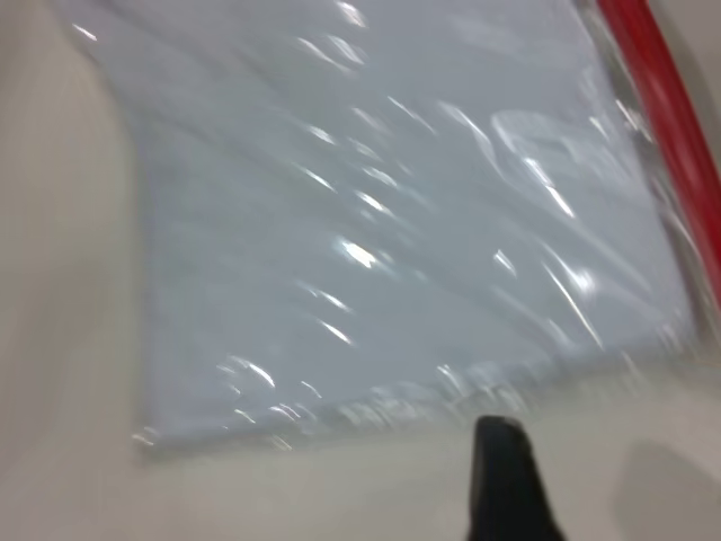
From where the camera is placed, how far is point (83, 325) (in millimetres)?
312

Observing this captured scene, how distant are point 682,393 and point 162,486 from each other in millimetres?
188

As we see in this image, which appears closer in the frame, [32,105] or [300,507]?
[300,507]

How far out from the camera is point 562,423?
0.574ft

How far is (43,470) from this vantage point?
0.31m

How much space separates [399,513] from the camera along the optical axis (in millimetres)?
199

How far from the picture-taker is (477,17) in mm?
224

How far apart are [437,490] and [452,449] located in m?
0.01

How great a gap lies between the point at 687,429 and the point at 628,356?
0.02m

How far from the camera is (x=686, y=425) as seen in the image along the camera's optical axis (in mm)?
157

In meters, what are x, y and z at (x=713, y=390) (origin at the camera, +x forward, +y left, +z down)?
(0.155, -0.081, 0.026)

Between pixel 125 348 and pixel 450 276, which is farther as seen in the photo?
pixel 125 348

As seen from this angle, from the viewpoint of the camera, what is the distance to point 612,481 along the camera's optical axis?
0.543 feet

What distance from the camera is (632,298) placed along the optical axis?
0.563 feet

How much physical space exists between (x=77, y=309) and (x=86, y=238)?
0.03 m

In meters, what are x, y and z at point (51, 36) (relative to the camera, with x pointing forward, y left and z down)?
(0.389, 0.170, -0.135)

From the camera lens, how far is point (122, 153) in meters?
0.32

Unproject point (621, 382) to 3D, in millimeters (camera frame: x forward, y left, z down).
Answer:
(168, -65, 26)

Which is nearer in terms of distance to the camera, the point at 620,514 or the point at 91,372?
the point at 620,514

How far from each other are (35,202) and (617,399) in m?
0.31

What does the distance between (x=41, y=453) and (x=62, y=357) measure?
4.4 cm
